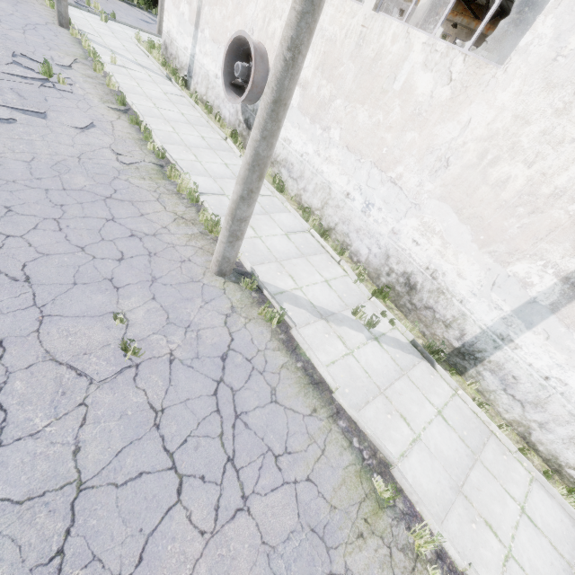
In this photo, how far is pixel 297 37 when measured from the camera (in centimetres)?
368

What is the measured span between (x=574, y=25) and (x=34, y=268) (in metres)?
10.0

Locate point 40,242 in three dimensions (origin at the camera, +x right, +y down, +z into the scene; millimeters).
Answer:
(-4514, -830, 5262)

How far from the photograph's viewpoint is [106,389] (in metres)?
4.05

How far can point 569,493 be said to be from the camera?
5812 mm

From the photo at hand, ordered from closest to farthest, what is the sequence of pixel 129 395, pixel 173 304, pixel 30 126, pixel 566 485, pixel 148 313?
pixel 129 395 → pixel 148 313 → pixel 173 304 → pixel 566 485 → pixel 30 126

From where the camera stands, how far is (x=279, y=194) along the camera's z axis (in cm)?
1012

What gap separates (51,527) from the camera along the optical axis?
2992mm

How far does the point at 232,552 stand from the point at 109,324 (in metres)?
3.64

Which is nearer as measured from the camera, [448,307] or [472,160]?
[472,160]

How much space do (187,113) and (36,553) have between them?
45.9 ft

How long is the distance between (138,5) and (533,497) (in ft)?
125

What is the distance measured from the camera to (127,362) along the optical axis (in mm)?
4371

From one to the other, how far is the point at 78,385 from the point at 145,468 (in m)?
1.47

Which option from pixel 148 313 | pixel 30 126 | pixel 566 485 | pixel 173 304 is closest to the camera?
pixel 148 313

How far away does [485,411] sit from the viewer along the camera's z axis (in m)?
6.78

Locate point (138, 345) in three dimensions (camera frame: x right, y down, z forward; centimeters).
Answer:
(-241, 94, 466)

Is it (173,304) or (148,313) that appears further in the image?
(173,304)

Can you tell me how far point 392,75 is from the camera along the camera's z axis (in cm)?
721

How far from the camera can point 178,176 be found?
8305 mm

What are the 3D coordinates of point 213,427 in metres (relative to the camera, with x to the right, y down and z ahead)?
(-1.10, 2.07, 4.25)

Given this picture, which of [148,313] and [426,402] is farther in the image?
[426,402]

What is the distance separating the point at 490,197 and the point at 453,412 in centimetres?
477
